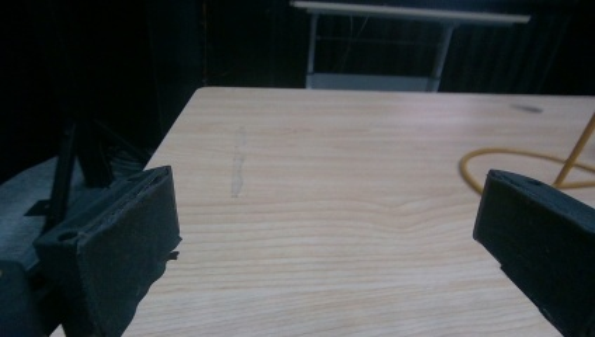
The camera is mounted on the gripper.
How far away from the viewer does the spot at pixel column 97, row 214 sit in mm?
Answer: Close to 64 mm.
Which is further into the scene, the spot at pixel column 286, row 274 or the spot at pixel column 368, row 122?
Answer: It would be the spot at pixel column 368, row 122.
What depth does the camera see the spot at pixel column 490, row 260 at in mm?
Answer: About 187 mm from the camera.
